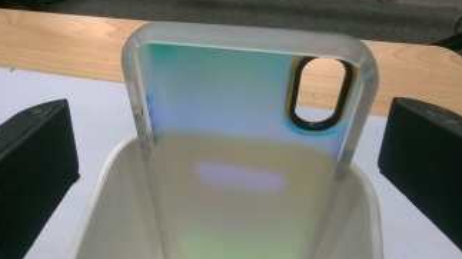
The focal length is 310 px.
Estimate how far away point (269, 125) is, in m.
0.106
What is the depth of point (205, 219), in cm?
14.3
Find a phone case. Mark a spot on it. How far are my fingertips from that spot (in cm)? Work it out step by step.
Where the fingertips would meet: pixel (230, 133), depth ≈ 11.2 cm
Phone case: pixel (246, 162), depth ≈ 11.8 cm
Forward = object depth − fingertip depth = 11.8 − 11.2 = 0.6 cm
Right of the fingertips ≈ 0.7 cm
Down from the fingertips ≈ 1.1 cm
Distance = √(forward² + right² + down²) = √(0.6² + 0.7² + 1.1²) = 1.4 cm
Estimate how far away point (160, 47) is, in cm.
9.3
